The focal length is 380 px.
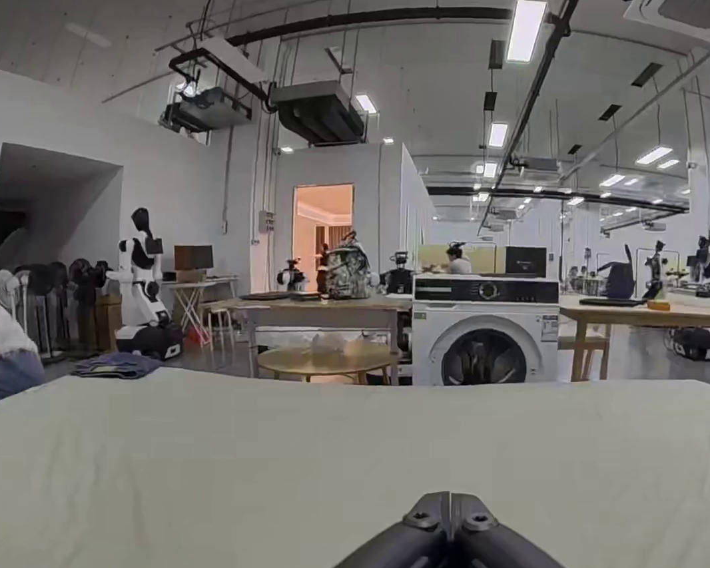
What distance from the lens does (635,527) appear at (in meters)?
0.307

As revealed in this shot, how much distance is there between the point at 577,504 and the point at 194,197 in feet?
21.706

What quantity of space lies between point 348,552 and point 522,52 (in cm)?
481.6

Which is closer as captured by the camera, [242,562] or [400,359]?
[242,562]

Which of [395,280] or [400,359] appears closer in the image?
[400,359]

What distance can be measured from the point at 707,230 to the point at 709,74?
9.894 ft

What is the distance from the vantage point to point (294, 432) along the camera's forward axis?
0.714 metres

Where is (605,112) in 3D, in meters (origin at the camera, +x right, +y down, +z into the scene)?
(5.758, -4.466, 7.267)

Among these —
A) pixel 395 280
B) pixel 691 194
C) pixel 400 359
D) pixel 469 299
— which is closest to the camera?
pixel 469 299

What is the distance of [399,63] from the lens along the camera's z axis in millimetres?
7080

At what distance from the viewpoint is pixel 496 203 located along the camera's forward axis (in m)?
7.957

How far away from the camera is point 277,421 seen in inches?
30.44

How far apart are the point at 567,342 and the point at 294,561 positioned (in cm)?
140.9

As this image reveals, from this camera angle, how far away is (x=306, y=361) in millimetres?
1875

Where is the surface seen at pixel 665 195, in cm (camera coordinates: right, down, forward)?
(681.7, -230.1, 646.2)

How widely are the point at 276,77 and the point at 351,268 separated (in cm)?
576.9

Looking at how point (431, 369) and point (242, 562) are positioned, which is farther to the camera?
point (431, 369)

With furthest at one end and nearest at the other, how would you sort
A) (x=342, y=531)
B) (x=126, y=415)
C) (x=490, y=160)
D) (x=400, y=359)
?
(x=490, y=160), (x=400, y=359), (x=126, y=415), (x=342, y=531)

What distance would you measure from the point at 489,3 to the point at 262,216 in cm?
489.6

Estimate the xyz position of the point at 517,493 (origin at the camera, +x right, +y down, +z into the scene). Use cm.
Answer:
(21.9, 29.7, 44.1)

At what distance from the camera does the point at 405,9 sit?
357.3 centimetres

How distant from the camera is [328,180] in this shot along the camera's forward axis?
266.99 inches

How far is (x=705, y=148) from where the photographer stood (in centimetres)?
426.3
